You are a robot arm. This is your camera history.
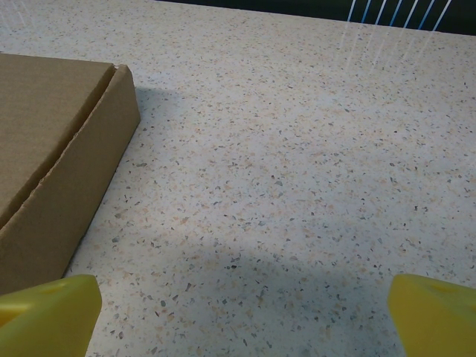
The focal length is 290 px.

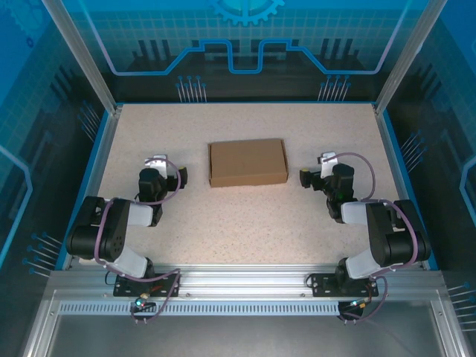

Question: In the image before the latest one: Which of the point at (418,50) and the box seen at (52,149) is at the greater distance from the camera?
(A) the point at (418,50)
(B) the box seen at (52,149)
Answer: A

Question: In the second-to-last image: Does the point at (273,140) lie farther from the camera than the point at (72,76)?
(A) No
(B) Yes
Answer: B

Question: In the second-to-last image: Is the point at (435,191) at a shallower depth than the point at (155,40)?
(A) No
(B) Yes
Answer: B

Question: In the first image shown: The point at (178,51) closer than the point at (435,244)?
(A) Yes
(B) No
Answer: B

